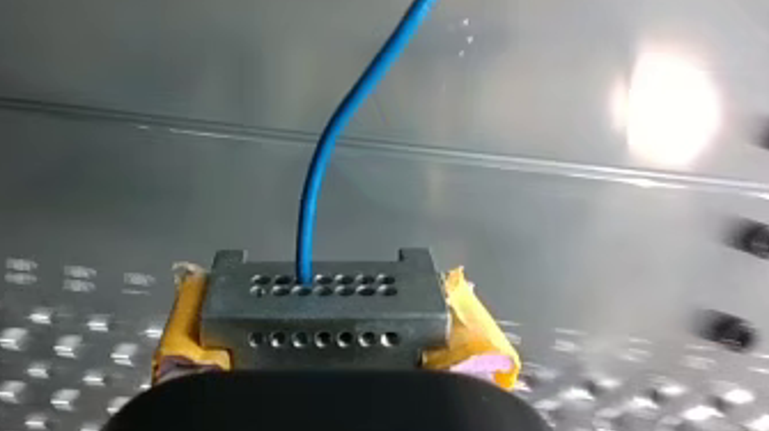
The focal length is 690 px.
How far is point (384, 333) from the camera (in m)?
0.115
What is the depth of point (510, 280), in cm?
21.5
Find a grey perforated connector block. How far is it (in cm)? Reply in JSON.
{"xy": [356, 322], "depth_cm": 11.4}
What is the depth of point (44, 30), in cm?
21.3
